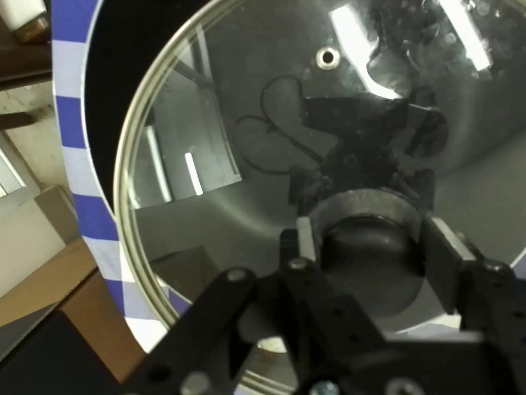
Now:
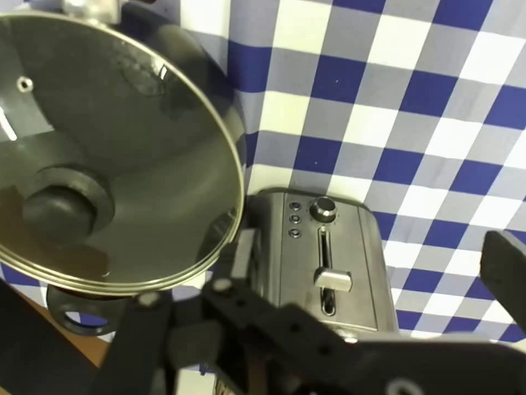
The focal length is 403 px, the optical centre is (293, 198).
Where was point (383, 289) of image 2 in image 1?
out of view
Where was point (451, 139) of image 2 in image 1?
out of view
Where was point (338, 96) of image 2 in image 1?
out of view
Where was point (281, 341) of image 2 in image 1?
on the gripper
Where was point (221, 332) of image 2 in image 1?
on the gripper
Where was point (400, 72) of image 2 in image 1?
out of view
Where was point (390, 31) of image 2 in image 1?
out of view
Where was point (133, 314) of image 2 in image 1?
on the gripper
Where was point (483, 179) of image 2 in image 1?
out of view
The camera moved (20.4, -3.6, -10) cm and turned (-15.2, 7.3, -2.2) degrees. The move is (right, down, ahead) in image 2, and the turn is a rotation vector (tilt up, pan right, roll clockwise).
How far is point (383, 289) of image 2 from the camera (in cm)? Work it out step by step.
Same point in image 1: out of view, so can't triangulate
Estimated depth ≈ 35.6 cm
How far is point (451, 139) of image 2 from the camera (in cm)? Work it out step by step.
Same point in image 1: out of view, so can't triangulate
Estimated depth ≈ 41.0 cm
